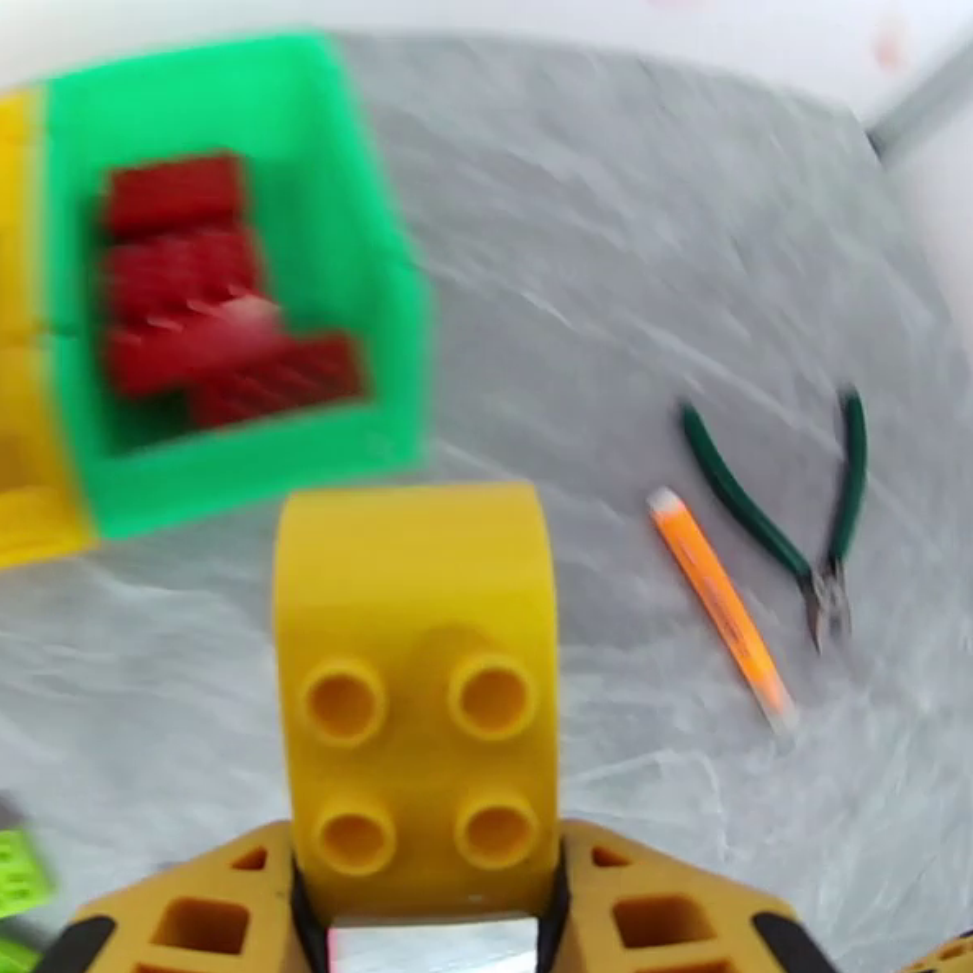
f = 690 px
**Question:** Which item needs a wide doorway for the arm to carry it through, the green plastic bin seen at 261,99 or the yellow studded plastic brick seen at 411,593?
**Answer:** the green plastic bin

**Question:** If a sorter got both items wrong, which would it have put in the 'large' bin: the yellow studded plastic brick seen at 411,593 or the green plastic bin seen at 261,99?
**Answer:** the yellow studded plastic brick

